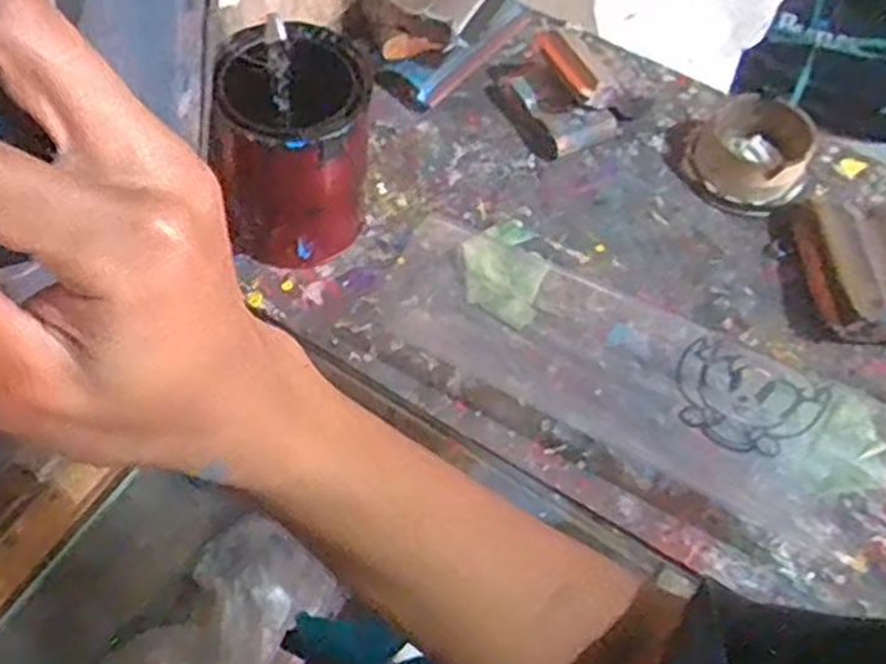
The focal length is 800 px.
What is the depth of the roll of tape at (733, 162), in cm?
66.4
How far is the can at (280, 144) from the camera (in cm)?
57.2
